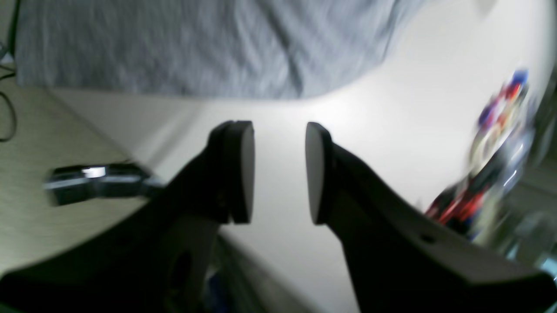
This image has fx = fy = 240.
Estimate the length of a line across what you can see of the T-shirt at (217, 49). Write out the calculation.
Physical size ~ 37.8 cm
Opposite edges: (15, 49), (390, 49)
Size in pixels = 390 - 15 = 375 px
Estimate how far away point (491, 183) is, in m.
0.725
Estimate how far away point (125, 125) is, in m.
0.190
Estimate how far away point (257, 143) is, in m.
0.261
